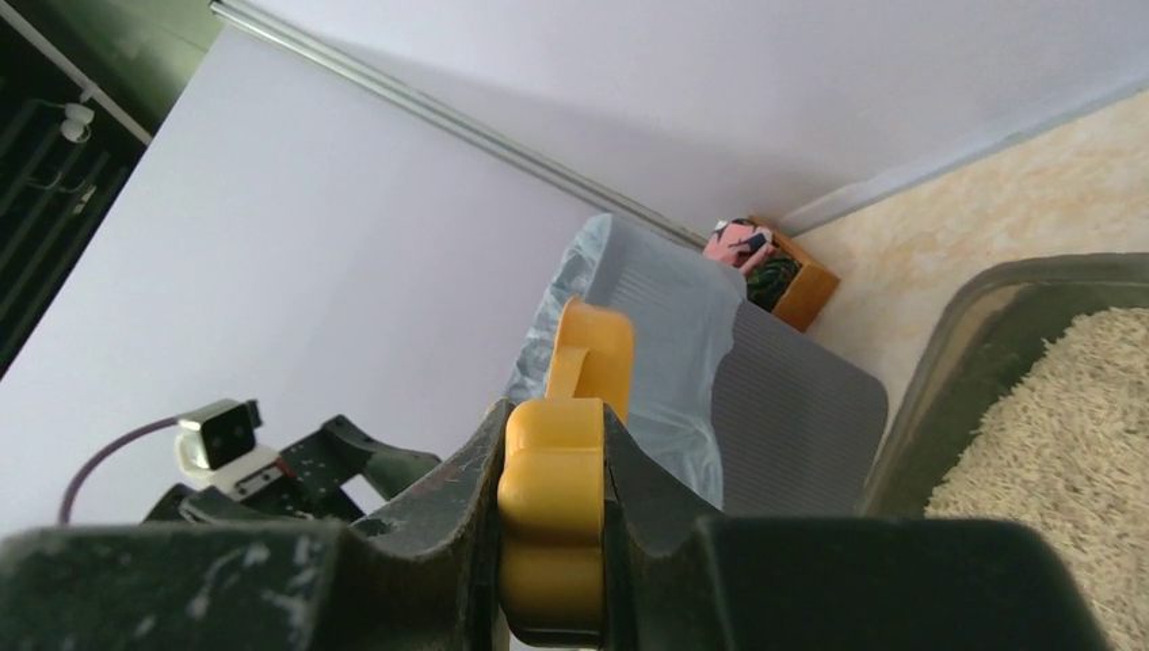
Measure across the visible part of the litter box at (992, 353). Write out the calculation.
Physical size ≈ 18.1 cm
Opposite edges: (874, 463), (1102, 254)
Apparent size = √((1102 - 874)² + (463 - 254)²) = 309 px
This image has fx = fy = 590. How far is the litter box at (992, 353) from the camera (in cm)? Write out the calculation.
Depth = focal length × physical size / apparent size = 590 × 18.1 / 309 = 34.6 cm
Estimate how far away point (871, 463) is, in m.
0.512
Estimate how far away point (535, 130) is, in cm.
94.6
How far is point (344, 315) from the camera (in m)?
0.932
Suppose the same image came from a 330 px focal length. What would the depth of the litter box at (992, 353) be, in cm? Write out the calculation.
Depth = focal length × physical size / apparent size = 330 × 18.1 / 309 = 19.3 cm
